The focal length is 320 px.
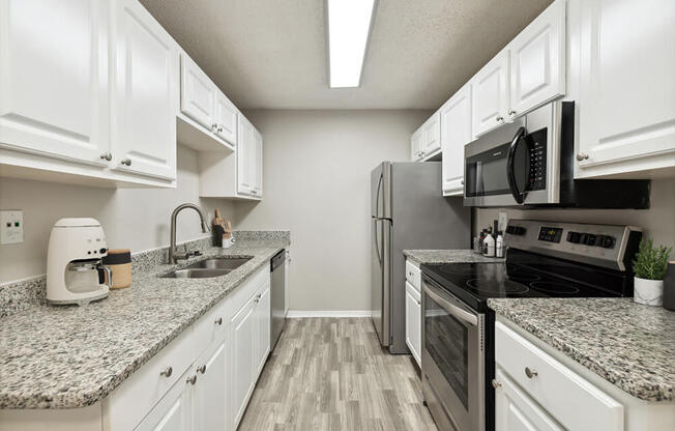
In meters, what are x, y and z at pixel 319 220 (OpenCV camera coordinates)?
(-0.21, 0.05, 3.70)

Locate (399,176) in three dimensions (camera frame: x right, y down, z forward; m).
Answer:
(0.51, -0.32, 2.62)

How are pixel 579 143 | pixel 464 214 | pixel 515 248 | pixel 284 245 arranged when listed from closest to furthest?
pixel 579 143, pixel 515 248, pixel 464 214, pixel 284 245

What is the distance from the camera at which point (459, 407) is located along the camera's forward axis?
1.44 metres

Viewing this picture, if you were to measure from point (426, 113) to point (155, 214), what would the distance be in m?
2.98

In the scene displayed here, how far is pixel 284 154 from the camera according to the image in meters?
3.69

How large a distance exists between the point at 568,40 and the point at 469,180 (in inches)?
36.0

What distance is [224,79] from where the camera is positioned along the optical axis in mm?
2820

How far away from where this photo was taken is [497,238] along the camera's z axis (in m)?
2.27

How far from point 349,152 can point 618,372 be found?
10.6 feet

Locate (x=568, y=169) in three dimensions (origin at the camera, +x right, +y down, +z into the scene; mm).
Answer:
(950, -189, 1293)

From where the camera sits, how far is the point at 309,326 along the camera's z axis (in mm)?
3387

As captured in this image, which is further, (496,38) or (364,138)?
(364,138)

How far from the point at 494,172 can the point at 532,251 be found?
55cm

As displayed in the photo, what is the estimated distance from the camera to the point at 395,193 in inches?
103

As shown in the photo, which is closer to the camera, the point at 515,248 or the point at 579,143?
the point at 579,143

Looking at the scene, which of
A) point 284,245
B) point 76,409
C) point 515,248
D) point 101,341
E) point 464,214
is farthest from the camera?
point 284,245

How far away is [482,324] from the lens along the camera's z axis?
1252 mm

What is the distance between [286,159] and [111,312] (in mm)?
2784

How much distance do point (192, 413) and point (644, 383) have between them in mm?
1283

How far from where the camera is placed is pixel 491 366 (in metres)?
1.24

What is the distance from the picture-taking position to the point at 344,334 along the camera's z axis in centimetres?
318

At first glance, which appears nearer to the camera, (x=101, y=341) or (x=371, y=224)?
(x=101, y=341)
